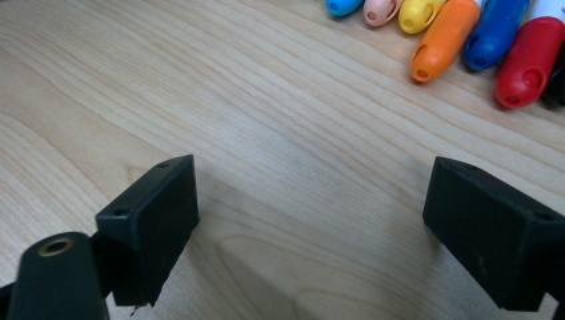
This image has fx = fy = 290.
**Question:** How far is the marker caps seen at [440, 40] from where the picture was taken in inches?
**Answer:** 4.7

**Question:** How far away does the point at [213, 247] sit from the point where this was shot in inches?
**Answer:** 3.8

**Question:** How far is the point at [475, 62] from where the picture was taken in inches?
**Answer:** 4.9

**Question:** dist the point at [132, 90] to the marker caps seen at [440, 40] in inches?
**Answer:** 5.3

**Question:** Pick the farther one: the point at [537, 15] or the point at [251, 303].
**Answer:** point at [537, 15]

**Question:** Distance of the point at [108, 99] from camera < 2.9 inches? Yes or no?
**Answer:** no

